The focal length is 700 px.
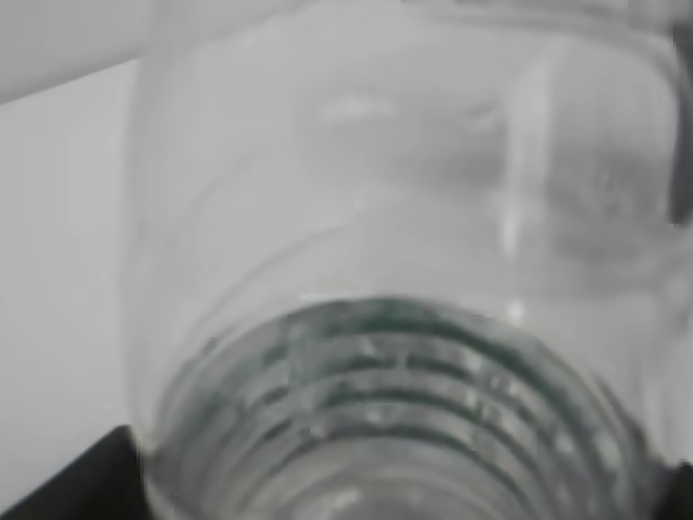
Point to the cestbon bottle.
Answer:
[427,308]

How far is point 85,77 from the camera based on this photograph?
1.401 feet

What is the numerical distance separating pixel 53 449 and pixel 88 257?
0.10m

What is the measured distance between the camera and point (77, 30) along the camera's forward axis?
1.418 feet

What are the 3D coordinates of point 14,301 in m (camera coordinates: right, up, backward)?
(-0.111, -0.014, -0.236)

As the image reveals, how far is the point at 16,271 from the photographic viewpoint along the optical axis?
25.1cm

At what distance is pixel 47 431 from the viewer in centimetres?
18.7

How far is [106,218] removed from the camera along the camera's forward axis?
28.4 cm

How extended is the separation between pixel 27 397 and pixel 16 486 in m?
0.03

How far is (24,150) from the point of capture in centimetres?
33.8

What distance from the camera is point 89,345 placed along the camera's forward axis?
218 mm

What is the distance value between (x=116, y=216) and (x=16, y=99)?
0.17 meters

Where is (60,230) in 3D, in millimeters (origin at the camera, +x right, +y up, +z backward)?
(-112, 12, -276)

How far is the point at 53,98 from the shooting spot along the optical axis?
1.303ft
